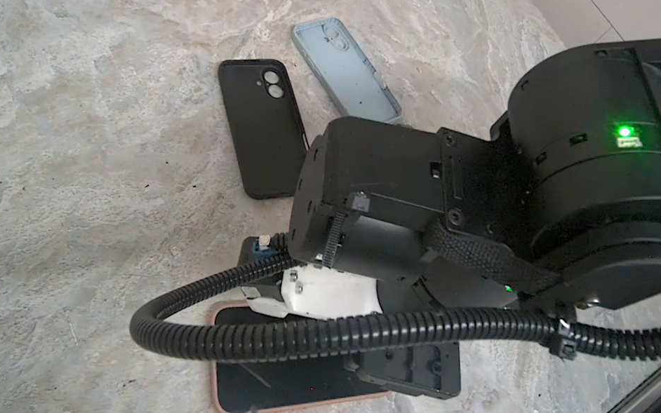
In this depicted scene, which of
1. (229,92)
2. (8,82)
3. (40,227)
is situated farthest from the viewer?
(229,92)

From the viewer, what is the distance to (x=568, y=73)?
0.171 meters

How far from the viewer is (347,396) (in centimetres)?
38.2

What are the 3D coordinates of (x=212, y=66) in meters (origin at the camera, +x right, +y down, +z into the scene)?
(-0.123, -0.136, 0.472)

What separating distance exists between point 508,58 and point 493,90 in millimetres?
85

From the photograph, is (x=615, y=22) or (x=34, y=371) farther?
(x=615, y=22)

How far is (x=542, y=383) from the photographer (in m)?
0.465

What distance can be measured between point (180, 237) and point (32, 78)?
187 mm

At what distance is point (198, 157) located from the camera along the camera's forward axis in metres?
0.422

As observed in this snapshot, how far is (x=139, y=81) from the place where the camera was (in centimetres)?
43.2

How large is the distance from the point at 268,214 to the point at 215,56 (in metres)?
0.176

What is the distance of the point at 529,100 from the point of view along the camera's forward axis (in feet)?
0.597

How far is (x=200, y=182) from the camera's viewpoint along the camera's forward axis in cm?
41.2

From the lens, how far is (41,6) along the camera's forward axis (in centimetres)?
42.5

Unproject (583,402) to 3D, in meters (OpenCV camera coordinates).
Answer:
(0.242, 0.173, 0.474)

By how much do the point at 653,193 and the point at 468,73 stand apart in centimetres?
52.5

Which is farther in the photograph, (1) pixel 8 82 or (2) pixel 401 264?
(1) pixel 8 82
